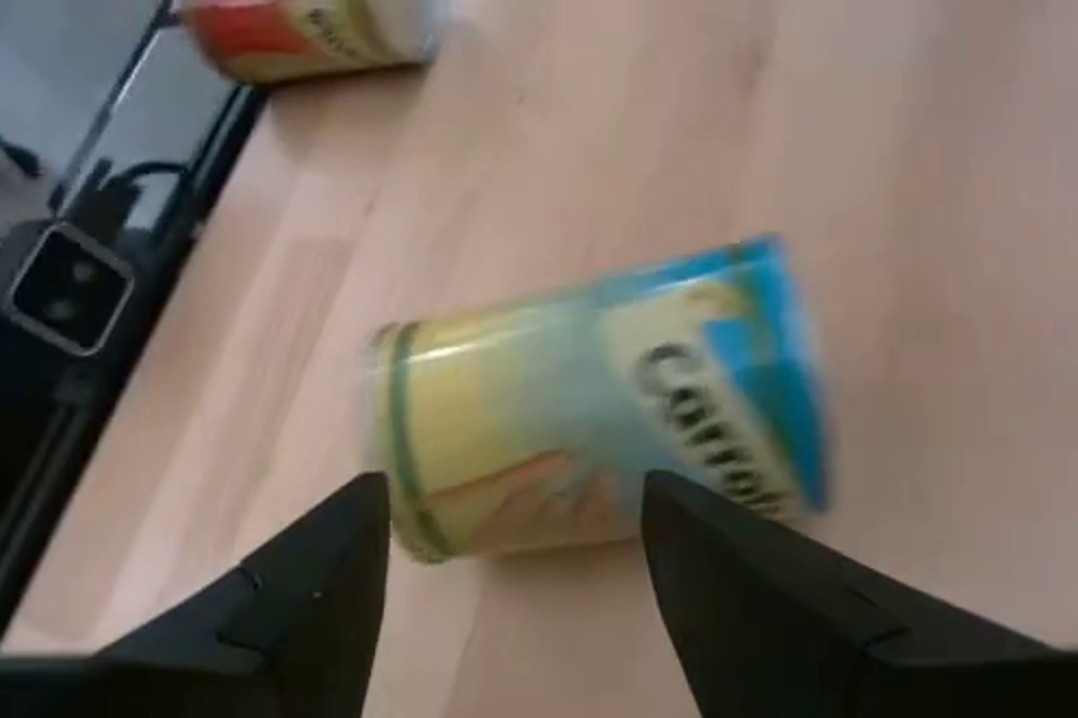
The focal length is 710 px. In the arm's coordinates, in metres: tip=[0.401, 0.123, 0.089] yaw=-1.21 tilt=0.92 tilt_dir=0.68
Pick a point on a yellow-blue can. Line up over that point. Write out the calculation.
Yellow-blue can: pixel (604, 413)
Going straight down, the gripper lands at: (638, 621)
Offset right in the image ~ 0.007 m, after correcting for the viewing angle (in raw pixels, the point is left of the landing spot)
Offset up in the image ~ 0.032 m
Image right, in the arm's axes = (cos(yaw), sin(yaw)) = (cos(-1.21), sin(-1.21)) = (0.353, -0.936)
Image up, in the arm's axes = (-sin(yaw), cos(yaw)) = (0.936, 0.353)
Move = offset right * image right + offset up * image up = 0.007 * (0.353, -0.936) + 0.032 * (0.936, 0.353) = (0.032, 0.005) m
New position = tip + move = (0.401, 0.123) + (0.032, 0.005) = (0.433, 0.128) m
Distance to move = sqrt(0.032**2 + 0.005**2) = 0.032 m
Lined up before moving (within 0.02 m)? 0.032 >= 0.02, so no
